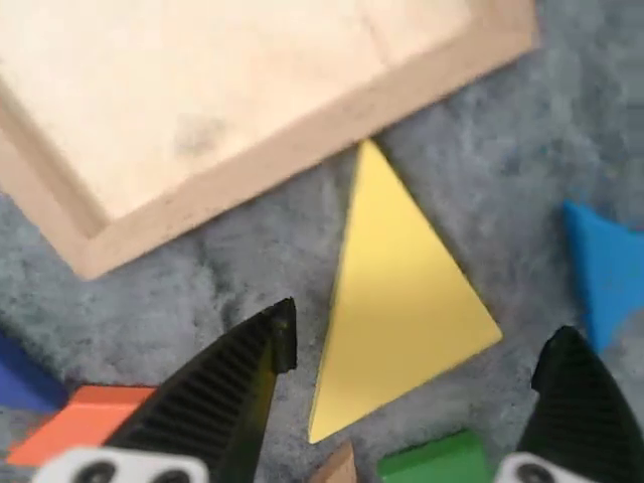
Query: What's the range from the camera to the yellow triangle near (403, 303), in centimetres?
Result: 27.5 cm
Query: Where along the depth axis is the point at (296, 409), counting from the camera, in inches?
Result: 12.7 in
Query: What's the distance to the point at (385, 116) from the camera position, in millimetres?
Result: 217 mm
